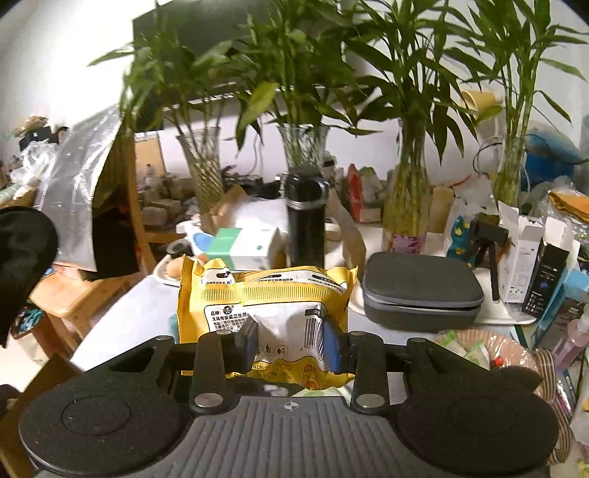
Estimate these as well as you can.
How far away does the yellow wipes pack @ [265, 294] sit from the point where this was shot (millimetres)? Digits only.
140
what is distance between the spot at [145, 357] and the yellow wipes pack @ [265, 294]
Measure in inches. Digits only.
2.9
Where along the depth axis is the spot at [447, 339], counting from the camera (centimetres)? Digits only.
37.2
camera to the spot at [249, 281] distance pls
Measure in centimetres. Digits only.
14.6
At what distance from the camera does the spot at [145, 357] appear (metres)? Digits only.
0.076
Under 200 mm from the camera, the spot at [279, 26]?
No.
